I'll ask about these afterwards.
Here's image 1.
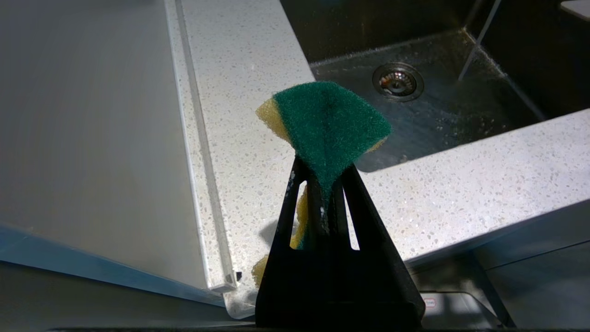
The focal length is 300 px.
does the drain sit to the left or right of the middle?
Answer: Right.
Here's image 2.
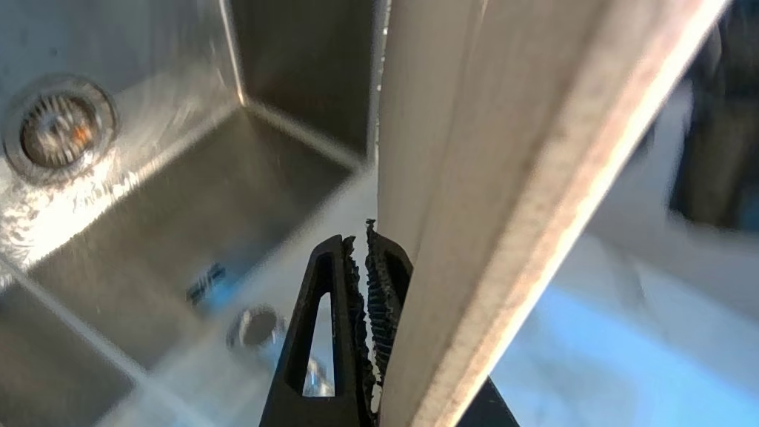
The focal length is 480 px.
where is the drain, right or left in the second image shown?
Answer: Left.
